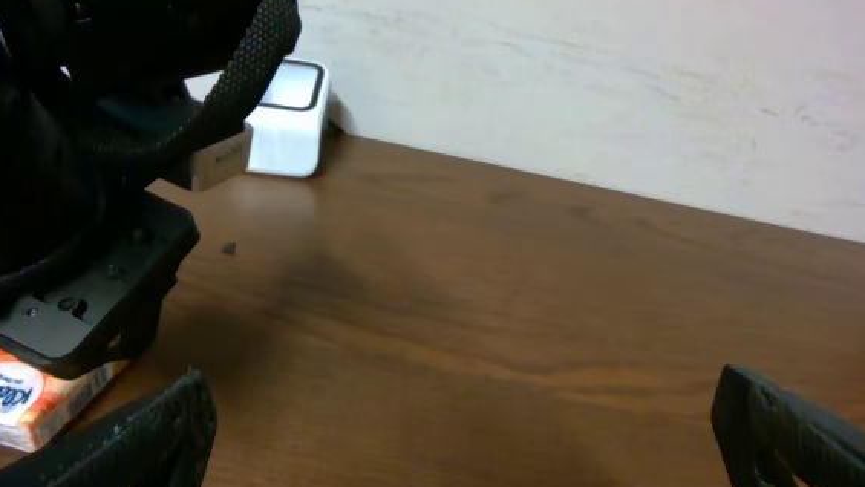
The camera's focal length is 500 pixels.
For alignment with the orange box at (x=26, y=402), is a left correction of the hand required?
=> Yes
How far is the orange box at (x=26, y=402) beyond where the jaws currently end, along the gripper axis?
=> The along-axis distance from the fingertips to the orange box at (x=26, y=402) works out to 95 mm.
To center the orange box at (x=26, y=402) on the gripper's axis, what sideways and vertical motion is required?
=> The in-plane displacement from the gripper axis to the orange box at (x=26, y=402) amounts to 192 mm left and 89 mm down.
